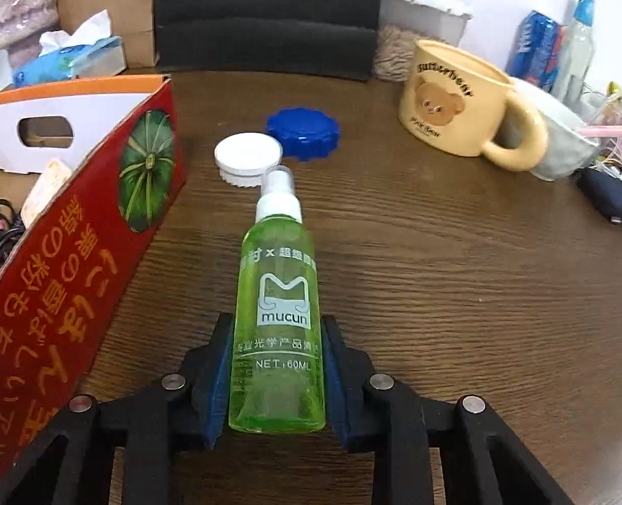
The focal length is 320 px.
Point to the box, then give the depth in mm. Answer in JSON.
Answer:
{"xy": [42, 303], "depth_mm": 71}

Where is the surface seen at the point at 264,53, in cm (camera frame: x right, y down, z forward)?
(-4.6, -21.8, 29.2)

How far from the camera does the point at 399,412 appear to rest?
0.068m

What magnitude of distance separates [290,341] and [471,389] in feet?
0.302

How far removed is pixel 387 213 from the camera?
18.4 centimetres

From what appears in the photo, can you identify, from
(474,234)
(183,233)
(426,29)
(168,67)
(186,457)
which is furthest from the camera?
(168,67)

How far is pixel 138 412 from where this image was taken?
60 mm

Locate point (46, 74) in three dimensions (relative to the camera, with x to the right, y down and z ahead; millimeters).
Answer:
(-298, -205, 219)

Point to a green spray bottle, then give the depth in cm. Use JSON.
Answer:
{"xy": [276, 282], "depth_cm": 10.6}

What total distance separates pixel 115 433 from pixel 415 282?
5.65 inches

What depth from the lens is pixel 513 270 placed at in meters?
0.168

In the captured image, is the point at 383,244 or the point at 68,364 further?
the point at 383,244

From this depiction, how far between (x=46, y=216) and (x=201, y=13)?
12.27 inches

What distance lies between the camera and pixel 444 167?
22.5cm

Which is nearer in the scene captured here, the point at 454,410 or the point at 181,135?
the point at 454,410

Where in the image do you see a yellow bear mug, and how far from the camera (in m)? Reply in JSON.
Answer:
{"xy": [456, 109], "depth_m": 0.209}

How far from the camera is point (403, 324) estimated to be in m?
0.139

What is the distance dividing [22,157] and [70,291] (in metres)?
0.178

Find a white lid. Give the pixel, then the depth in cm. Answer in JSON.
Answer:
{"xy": [247, 157], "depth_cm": 17.6}

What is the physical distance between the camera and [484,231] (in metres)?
0.185

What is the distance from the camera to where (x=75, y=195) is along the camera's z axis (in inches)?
3.18

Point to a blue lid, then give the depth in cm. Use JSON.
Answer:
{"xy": [304, 131], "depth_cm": 20.0}
